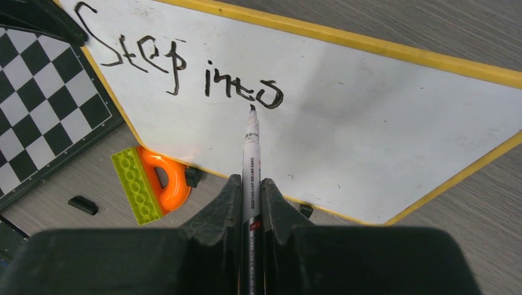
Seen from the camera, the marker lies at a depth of 94 mm.
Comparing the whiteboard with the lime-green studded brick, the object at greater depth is the lime-green studded brick.
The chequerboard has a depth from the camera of 353 mm.
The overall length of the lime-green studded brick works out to 96 mm.
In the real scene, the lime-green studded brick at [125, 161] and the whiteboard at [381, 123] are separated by 298 mm, point to point.
